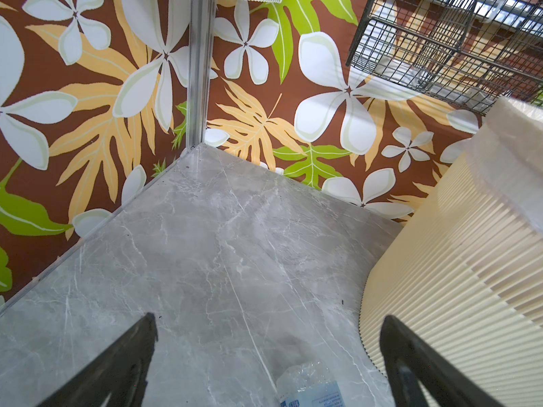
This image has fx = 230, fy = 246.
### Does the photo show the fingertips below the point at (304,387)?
no

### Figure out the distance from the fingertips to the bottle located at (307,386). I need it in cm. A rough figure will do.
19

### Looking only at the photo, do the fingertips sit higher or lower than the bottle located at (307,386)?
higher

